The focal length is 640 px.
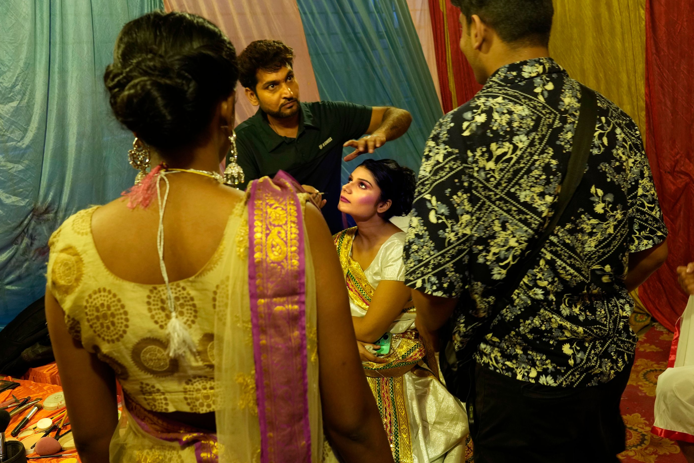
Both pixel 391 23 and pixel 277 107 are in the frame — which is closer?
pixel 277 107

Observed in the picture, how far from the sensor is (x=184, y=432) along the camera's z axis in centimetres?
112

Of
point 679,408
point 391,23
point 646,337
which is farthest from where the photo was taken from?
point 391,23

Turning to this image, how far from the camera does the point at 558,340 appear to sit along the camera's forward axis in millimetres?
1409

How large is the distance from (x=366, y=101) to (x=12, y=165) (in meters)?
2.26

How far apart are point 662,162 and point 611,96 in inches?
19.5

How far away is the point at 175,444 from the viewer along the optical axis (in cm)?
112

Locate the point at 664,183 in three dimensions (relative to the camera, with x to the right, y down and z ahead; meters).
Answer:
(1.84, -0.28, 3.62)

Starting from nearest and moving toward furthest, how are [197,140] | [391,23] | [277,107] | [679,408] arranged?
[197,140]
[679,408]
[277,107]
[391,23]

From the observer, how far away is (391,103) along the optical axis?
459 cm

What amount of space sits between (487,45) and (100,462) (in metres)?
1.19

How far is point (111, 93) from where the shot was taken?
1.04m

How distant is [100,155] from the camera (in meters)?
3.89

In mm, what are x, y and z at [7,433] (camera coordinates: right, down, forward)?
(-1535, 911, 2986)

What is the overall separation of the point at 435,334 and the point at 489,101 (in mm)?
584

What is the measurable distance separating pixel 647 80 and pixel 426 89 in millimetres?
1606

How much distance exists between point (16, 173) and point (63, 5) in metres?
0.99

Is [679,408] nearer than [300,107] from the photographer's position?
Yes

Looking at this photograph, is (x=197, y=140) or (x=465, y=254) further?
(x=465, y=254)

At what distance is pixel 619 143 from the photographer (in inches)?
54.6

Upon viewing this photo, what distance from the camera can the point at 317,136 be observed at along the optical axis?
2.89m

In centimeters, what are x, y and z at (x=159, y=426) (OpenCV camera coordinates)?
(-33, 34, 113)

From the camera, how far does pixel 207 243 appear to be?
3.37 ft
